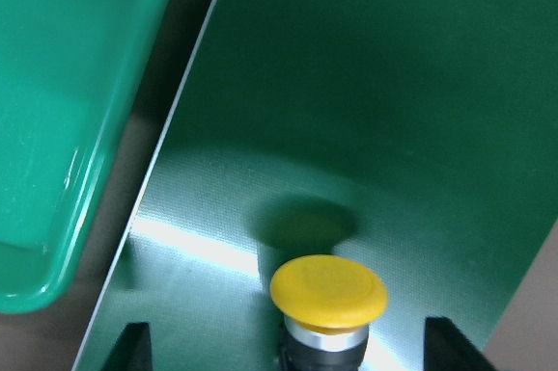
1. Could a parallel gripper set to 6 cm close around the yellow button?
A) Yes B) No
A
